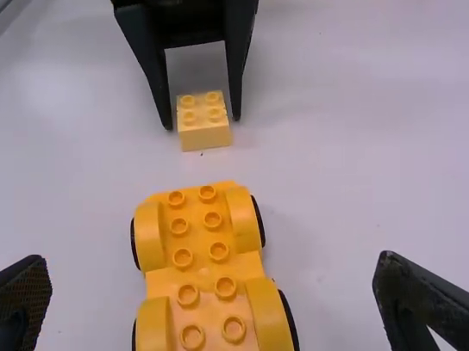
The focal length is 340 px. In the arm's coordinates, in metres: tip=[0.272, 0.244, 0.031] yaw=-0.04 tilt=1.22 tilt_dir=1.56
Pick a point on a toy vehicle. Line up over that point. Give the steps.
Toy vehicle: pixel (198, 237)
Spot straight below the gripper: (220, 325)
Error right in the image ≈ -0.009 m
Error up in the image ≈ 0.039 m
Image right, in the arm's axes = (cos(yaw), sin(yaw)) = (cos(-0.04), sin(-0.04)) = (0.999, -0.040)
Image up, in the arm's axes = (-sin(yaw), cos(yaw)) = (0.040, 0.999)
Move = error right · image right + error up · image up = -0.009 · (0.999, -0.040) + 0.039 · (0.040, 0.999) = (-0.007, 0.039) m
Goal = tip + move = (0.272, 0.244) + (-0.007, 0.039) = (0.265, 0.283) m
Distance to move = √((-0.007)² + 0.039²) = 0.040 m
Lined up to begin with (within 0.02 m)? 0.040 ≥ 0.02, so no
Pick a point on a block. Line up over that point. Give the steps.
Block: pixel (202, 118)
Spot straight below the gripper: (220, 325)
Error right in the image ≈ -0.008 m
Error up in the image ≈ 0.121 m
Image right, in the arm's axes = (cos(yaw), sin(yaw)) = (cos(-0.04), sin(-0.04)) = (0.999, -0.040)
Image up, in the arm's axes = (-sin(yaw), cos(yaw)) = (0.040, 0.999)
Move = error right · image right + error up · image up = -0.008 · (0.999, -0.040) + 0.121 · (0.040, 0.999) = (-0.003, 0.121) m
Goal = tip + move = (0.272, 0.244) + (-0.003, 0.121) = (0.269, 0.365) m
Distance to move = √((-0.003)² + 0.121²) = 0.121 m
Lined up to begin with (within 0.02 m)? 0.121 ≥ 0.02, so no
